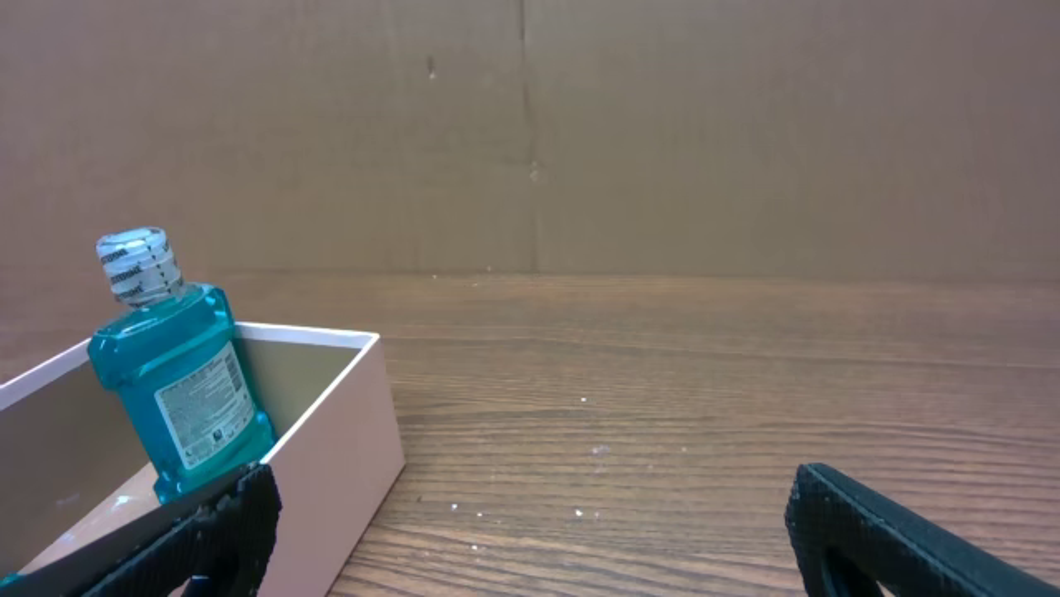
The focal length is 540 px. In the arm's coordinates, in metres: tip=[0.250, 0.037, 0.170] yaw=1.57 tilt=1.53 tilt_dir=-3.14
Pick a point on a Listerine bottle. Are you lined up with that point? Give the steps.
Listerine bottle: at (171, 390)
Where the gripper would land if lowered vertically: below the image
Offset right in the image ≈ -0.200 m
Offset up in the image ≈ 0.168 m
Image right, in the arm's axes = (cos(yaw), sin(yaw)) = (cos(1.57), sin(1.57)) = (0.001, 1.000)
Image up, in the arm's axes = (-sin(yaw), cos(yaw)) = (-1.000, 0.001)
Move = offset right × image right + offset up × image up = -0.200 × (0.001, 1.000) + 0.168 × (-1.000, 0.001) = (-0.168, -0.200) m
Target = tip + move = (0.250, 0.037) + (-0.168, -0.200) = (0.082, -0.163) m
Distance to move = √((-0.168)² + (-0.200)²) = 0.261 m
Lined up (within 0.02 m)? 0.261 ≥ 0.02, so no
